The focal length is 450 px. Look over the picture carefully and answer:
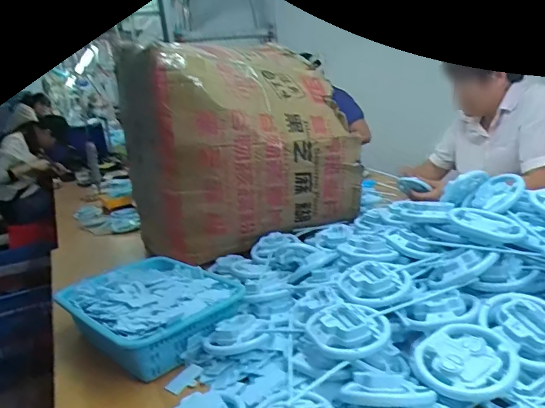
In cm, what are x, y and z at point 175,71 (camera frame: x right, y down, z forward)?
(-22.7, -31.0, 104.5)

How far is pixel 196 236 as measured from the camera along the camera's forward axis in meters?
1.093

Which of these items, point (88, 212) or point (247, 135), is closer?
point (247, 135)

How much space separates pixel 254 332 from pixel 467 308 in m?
0.298

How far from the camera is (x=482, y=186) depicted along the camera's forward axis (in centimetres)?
82.5

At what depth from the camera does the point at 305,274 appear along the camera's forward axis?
839 mm

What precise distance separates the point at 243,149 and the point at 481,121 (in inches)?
39.34

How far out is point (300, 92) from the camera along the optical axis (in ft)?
3.901

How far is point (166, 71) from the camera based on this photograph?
107.1 cm

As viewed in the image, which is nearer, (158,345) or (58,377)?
(158,345)

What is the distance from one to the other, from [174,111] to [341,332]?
2.300 ft

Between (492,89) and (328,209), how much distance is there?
81.9cm

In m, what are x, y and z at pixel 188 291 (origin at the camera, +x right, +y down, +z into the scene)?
(-0.141, 0.147, 0.749)

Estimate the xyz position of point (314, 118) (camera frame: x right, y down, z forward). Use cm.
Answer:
(10.8, -22.1, 114.6)

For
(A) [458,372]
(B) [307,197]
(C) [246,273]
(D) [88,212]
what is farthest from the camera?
(D) [88,212]

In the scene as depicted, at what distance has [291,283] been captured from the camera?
2.770ft

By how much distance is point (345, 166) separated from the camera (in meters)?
1.086

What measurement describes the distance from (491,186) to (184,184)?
2.289 ft

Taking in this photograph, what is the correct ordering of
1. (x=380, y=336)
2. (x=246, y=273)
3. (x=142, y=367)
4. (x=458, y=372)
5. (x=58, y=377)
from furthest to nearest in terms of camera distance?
(x=246, y=273)
(x=58, y=377)
(x=142, y=367)
(x=380, y=336)
(x=458, y=372)

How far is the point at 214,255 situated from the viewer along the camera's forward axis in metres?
1.088

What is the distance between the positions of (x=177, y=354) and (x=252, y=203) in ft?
1.616

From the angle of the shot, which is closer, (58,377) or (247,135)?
(58,377)

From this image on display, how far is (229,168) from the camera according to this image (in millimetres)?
1082
